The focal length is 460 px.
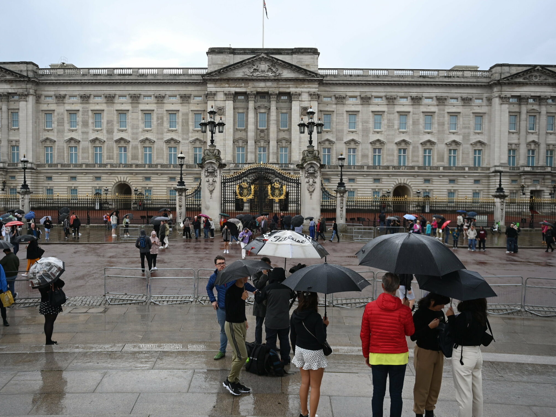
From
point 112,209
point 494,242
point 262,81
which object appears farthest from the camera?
point 262,81

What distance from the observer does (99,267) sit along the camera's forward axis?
1770 centimetres

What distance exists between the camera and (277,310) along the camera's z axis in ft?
23.5

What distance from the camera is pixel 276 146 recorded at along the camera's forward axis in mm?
59013

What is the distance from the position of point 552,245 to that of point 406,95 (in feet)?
127

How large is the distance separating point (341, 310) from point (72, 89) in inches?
2313

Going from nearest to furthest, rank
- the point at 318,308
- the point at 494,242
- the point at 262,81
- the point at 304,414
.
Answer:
the point at 304,414
the point at 318,308
the point at 494,242
the point at 262,81

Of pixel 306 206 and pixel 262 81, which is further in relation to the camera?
pixel 262 81

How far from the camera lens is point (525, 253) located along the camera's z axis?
962 inches

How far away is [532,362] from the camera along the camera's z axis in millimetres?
8226

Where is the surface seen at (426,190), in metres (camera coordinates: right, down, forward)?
(19.49, -2.33, 61.06)

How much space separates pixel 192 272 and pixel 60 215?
75.3 feet

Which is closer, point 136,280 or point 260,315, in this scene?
point 260,315

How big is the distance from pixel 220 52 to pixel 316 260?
4487 centimetres

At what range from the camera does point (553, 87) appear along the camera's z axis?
60.6 meters

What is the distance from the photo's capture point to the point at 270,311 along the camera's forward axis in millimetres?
7201

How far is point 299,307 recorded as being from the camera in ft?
18.8

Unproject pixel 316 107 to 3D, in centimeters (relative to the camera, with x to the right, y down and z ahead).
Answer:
(490, -1303, 5925)

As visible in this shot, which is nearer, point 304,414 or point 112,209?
point 304,414

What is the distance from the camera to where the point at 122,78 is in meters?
59.3

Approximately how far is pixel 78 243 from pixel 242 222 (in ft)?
31.7

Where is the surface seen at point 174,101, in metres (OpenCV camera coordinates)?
(-13.82, -14.18, 60.27)

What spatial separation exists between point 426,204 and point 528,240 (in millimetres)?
17252
